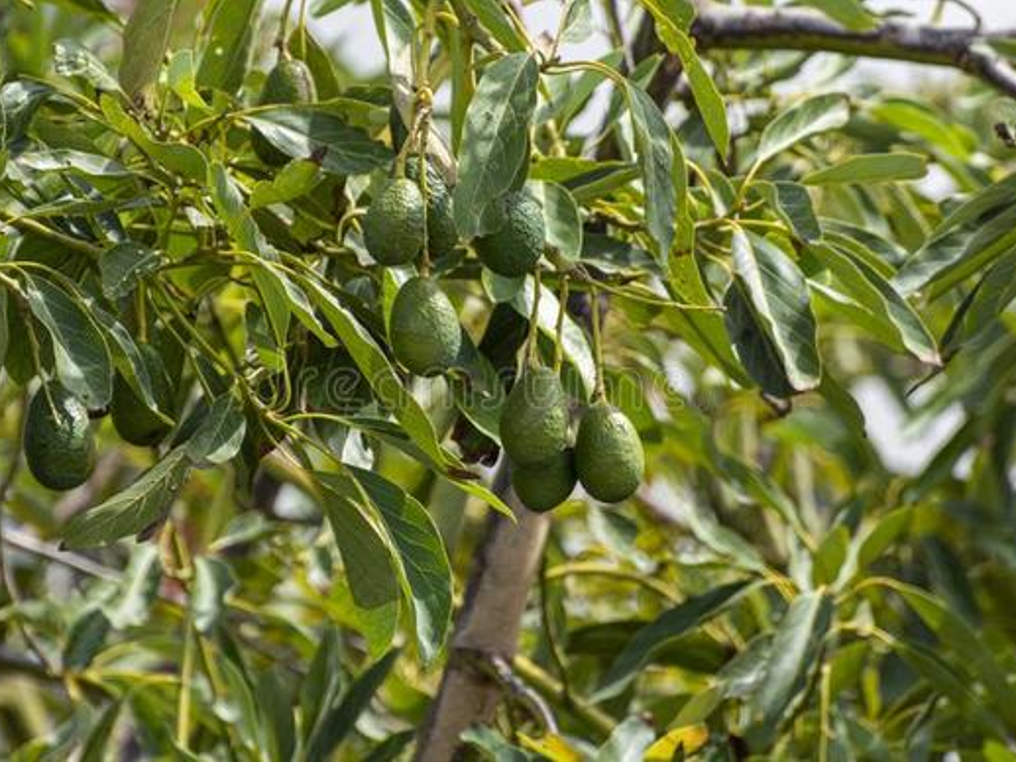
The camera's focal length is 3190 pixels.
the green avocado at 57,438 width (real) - 6 cm.
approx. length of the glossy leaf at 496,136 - 16 cm.
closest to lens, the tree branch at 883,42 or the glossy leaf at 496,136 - The glossy leaf.
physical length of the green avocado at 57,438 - 9 cm.
